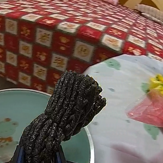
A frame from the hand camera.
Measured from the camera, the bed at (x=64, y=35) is 67 centimeters away.
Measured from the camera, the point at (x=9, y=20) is 73 centimeters away.
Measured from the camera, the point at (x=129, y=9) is 212 centimeters away.
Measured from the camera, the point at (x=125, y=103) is 30 centimeters away.
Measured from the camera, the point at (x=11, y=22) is 73 centimeters away.
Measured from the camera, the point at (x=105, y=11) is 131 centimeters away.
